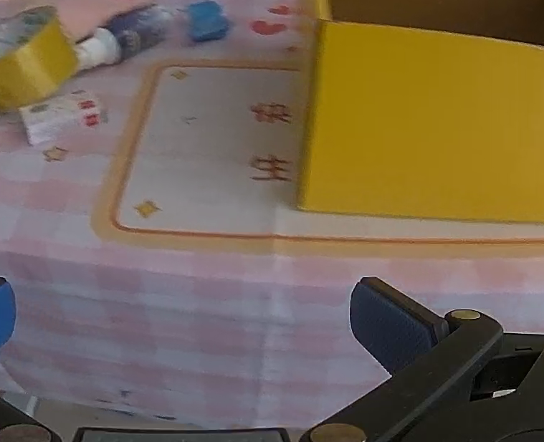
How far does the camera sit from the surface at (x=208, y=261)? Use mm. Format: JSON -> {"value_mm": 278}
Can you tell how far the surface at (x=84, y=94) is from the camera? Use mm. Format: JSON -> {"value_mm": 358}
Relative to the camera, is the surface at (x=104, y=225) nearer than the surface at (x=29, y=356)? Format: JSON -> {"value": true}
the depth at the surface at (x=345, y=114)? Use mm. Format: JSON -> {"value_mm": 260}
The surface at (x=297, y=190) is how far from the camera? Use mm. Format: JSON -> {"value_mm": 303}
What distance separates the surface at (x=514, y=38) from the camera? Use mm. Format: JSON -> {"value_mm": 436}
